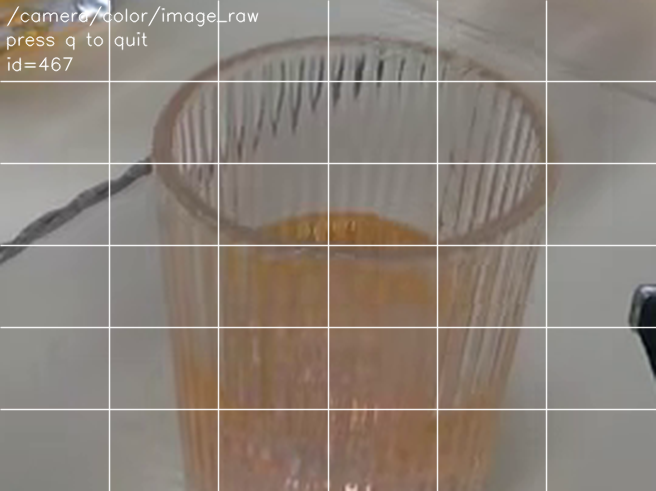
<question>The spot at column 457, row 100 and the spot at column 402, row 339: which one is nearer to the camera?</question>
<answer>spot at column 402, row 339</answer>
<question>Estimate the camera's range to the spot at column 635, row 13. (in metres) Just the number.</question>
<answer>0.407</answer>
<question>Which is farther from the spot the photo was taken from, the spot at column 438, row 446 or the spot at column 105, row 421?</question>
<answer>spot at column 105, row 421</answer>
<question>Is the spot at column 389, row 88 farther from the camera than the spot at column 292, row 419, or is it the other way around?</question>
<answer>spot at column 389, row 88</answer>
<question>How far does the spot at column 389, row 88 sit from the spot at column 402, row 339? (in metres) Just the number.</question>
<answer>0.062</answer>
